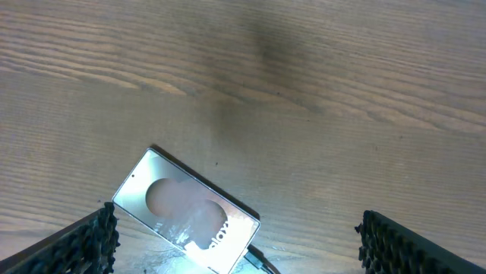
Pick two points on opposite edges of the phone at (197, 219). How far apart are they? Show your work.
True size ~ 16.1 cm
Endpoints: (131, 171), (243, 252)
Apparent size = sqrt((243 - 131)**2 + (252 - 171)**2) = 138 px
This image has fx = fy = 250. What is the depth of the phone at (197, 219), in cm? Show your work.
Distance = focal length * true size / apparent size = 250 * 16.1 / 138 = 29.2 cm
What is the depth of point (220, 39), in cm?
33.1
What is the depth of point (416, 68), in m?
0.342
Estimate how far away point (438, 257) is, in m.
0.062
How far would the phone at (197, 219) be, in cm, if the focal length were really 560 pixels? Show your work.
Distance = focal length * true size / apparent size = 560 * 16.1 / 138 = 65.3 cm
